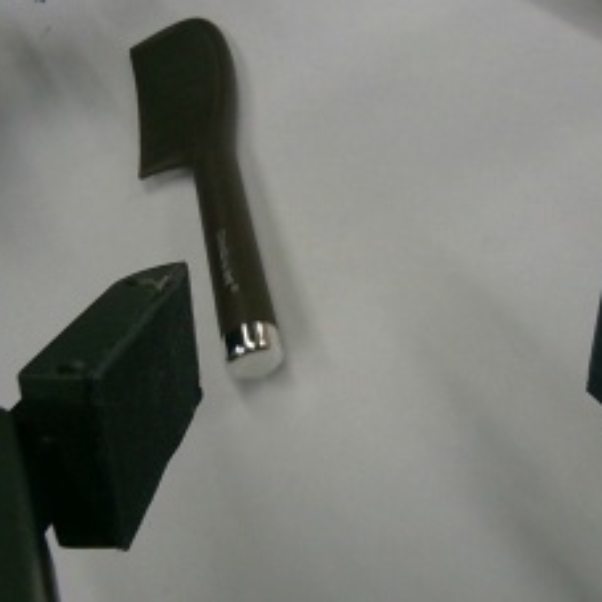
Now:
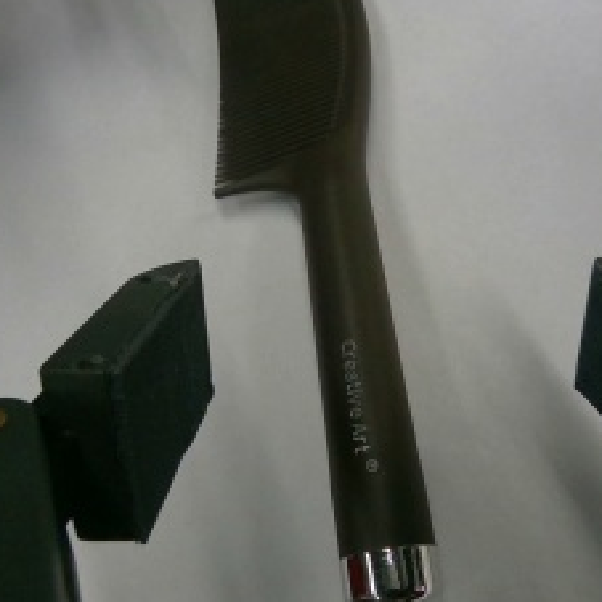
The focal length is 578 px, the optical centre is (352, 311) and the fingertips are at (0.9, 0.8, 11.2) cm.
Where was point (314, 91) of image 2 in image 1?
[199, 104]
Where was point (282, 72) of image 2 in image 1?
[178, 97]
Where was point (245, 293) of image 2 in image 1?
[165, 244]
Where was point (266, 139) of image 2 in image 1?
[171, 136]
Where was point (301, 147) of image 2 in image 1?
[192, 138]
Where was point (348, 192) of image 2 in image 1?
[221, 156]
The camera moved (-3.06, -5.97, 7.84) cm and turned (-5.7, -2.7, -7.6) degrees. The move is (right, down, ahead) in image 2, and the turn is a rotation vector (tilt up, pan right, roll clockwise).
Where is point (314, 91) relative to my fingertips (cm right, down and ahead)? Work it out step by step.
Same point in image 1: (199, 104)
Lens distortion: small
Corrected for the turn = (199, 104) rotated by (5.7, 2.7, 7.6) degrees = (255, 22)
Disparity in y = 22 - 91 = -69 px
Pixels from centre = 22 - 311 = -289 px
Depth = (focal length * move down - pixels from centre * move ahead) / disparity = (578 * (-5.97) - (-289) * 7.84) / (-69) = (-3450.66 - (-2265.76)) / (-69) = -1184.9 / (-69) = 17.2 cm
Right of the camera = (x - centre x) * depth / focal length = (314 - 352) * 17.2 / 578 = -1.1 cm
Down from the camera = (y - centre y) * depth / focal length = (91 - 311) * 17.2 / 578 = -6.5 cm
From the fingertips = (right, down, depth) - fingertips = (-1.1, -6.5, 17.2) - (0.9, 0.8, 11.2) = (-2.0, -7.3, 6.0) cm
Would the fingertips close on that exact spot? no
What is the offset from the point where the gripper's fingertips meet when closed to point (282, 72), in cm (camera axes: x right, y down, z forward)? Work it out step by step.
Same point in image 1: (178, 97)
Lens distortion: small
Corrected for the turn = (178, 97) rotated by (5.7, 2.7, 7.6) degrees = (235, 12)
Disparity in y = 12 - 72 = -60 px
Pixels from centre = 12 - 311 = -299 px
Depth = (focal length * move down - pixels from centre * move ahead) / disparity = (578 * (-5.97) - (-299) * 7.84) / (-60) = (-3450.66 - (-2344.16)) / (-60) = -1106.5 / (-60) = 18.4 cm
Right of the camera = (x - centre x) * depth / focal length = (282 - 352) * 18.4 / 578 = -2.2 cm
Down from the camera = (y - centre y) * depth / focal length = (72 - 311) * 18.4 / 578 = -7.6 cm
From the fingertips = (right, down, depth) - fingertips = (-2.2, -7.6, 18.4) - (0.9, 0.8, 11.2) = (-3.1, -8.4, 7.2) cm
Would the fingertips close on that exact spot? no
